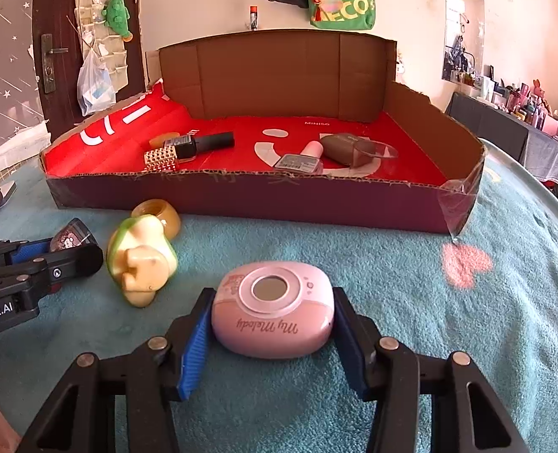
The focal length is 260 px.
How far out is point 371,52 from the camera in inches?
11.17

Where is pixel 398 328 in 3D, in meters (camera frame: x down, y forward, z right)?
(0.048, 0.106, 0.057)

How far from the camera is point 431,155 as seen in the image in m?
0.192

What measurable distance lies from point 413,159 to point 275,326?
8.21 inches

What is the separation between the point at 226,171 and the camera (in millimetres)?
139

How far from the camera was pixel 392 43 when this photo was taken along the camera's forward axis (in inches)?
9.94

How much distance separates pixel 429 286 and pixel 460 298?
21mm

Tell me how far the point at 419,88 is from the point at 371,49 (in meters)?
1.216

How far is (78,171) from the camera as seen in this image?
200mm

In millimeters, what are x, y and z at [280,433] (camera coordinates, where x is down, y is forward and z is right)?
(75, 72, 1)

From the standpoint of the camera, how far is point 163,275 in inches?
4.47

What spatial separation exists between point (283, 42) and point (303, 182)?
0.280m

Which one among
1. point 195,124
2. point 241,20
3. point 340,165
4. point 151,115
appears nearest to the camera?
point 340,165

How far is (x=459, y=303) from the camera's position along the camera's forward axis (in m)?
0.113

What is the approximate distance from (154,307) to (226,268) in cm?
4.6

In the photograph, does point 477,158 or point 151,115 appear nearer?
point 477,158

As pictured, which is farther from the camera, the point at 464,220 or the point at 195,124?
the point at 195,124

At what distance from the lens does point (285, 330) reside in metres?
0.087

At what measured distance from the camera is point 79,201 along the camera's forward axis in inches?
7.11

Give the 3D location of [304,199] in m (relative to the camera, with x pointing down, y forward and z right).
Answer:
(-0.016, 0.150, 0.015)

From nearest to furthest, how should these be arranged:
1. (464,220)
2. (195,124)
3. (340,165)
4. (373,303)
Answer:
(373,303) → (464,220) → (340,165) → (195,124)

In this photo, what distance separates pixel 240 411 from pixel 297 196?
4.52 inches

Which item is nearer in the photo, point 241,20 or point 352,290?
point 352,290
